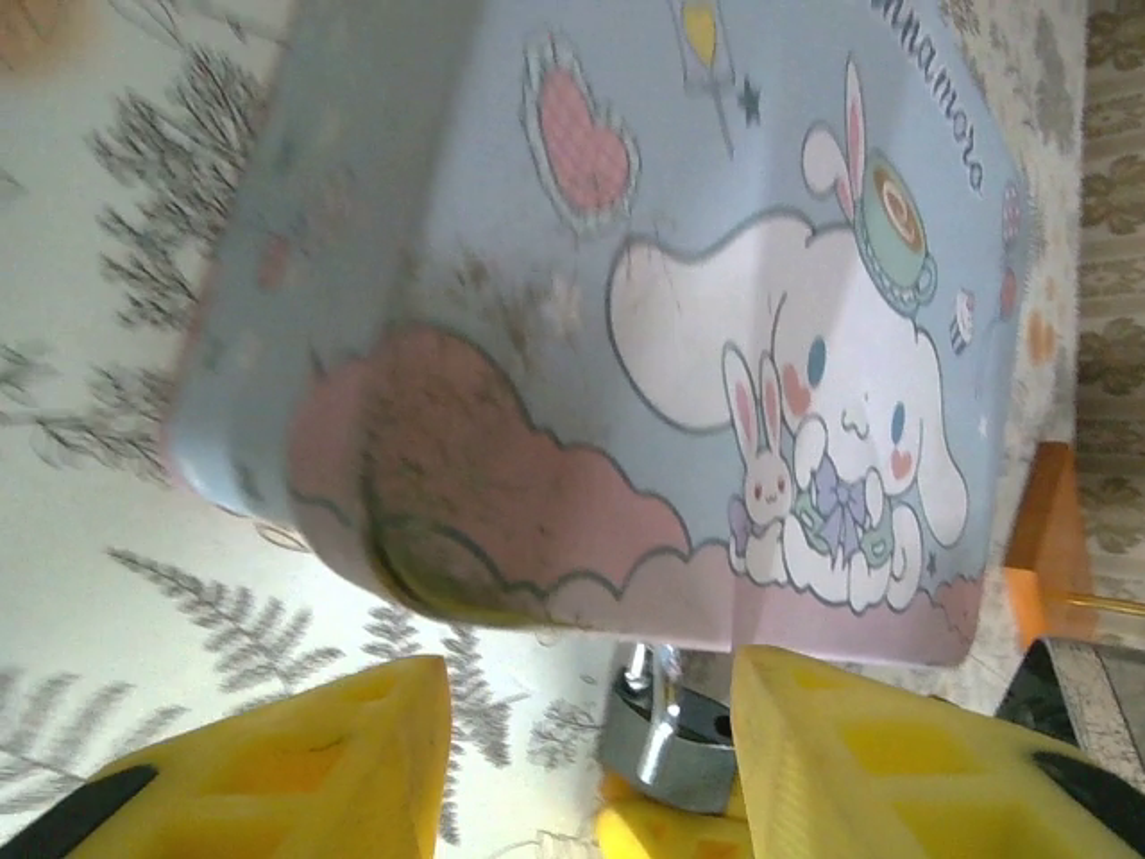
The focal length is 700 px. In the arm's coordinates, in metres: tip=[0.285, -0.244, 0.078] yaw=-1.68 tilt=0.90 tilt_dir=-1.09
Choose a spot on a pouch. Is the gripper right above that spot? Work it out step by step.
Pouch: pixel (593, 306)
Where the gripper would land: (361, 607)
Offset right in the picture ≈ -0.013 m, after correcting for the viewing angle (in raw pixels, the point is right of the landing spot)
Offset up in the picture ≈ 0.048 m
Picture right, in the arm's axes = (cos(yaw), sin(yaw)) = (cos(-1.68), sin(-1.68)) = (-0.109, -0.994)
Picture up, in the arm's axes = (-sin(yaw), cos(yaw)) = (0.994, -0.109)
Move = offset right × picture right + offset up × picture up = -0.013 × (-0.109, -0.994) + 0.048 × (0.994, -0.109) = (0.049, 0.008) m
New position = tip + move = (0.285, -0.244) + (0.049, 0.008) = (0.334, -0.236) m
Distance to move = √(0.049² + 0.008²) = 0.050 m
Lined up (within 0.02 m)? 0.050 ≥ 0.02, so no
